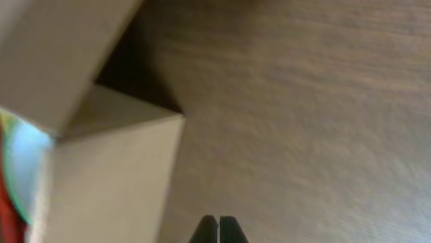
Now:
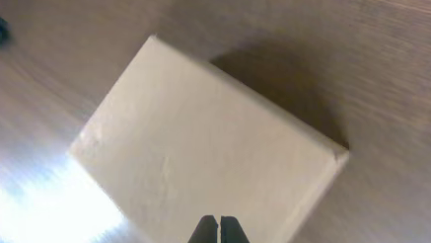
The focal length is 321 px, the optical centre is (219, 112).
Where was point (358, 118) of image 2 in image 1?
[181, 68]
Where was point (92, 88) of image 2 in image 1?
out of view
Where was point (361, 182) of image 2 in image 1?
[207, 157]
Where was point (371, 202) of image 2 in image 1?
[226, 183]
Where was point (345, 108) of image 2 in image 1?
[163, 58]
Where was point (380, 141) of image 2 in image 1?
[215, 93]
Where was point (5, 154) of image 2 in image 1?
out of view
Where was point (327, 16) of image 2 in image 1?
out of view
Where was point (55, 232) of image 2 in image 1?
out of view
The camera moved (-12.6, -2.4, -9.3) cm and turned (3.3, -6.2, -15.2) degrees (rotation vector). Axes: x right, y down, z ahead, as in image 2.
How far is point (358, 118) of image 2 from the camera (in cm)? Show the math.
Same point in image 1: (181, 68)
Lens distortion: small
Without the rotation = (181, 68) rotated by (-3.3, 6.2, 15.2) degrees = (226, 83)
Disparity in x = 226 − 358 = -132 px
Pixels from centre = 226 − 219 = 7 px
Depth = (focal length × move right − pixels from centre × move ahead) / disparity = (321 × (-12.6) − 7 × (-9.3)) / (-132) = (-4044.6 − (-65.1)) / (-132) = -3979.5 / (-132) = 30.1 cm
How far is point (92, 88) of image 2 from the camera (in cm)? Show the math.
Same point in image 1: out of view, so can't triangulate
Depth ≈ 48.1 cm
